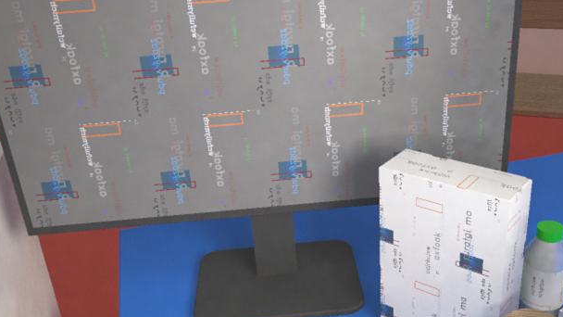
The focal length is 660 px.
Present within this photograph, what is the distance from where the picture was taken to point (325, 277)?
2.884 ft

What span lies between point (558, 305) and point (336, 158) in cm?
32.3

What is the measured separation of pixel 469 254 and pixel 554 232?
144 mm

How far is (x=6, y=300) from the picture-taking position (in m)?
0.812

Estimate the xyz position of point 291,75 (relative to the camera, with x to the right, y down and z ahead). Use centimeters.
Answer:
(1.2, -9.6, 76.8)

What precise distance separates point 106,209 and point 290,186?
0.233 m

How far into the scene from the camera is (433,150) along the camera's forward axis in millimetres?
815

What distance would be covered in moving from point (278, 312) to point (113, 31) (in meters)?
0.387

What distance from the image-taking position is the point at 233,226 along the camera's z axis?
104.4 centimetres

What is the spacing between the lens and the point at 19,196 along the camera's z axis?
2.688 feet

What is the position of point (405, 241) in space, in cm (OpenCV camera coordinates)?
(13.6, 9.1, 71.3)

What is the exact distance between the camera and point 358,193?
83.6cm

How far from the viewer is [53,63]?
2.469 ft

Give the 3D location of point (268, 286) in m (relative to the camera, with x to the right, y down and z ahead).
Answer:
(-0.018, 0.171, 0.871)

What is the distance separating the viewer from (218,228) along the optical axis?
1042 mm

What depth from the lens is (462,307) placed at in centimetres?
69.3
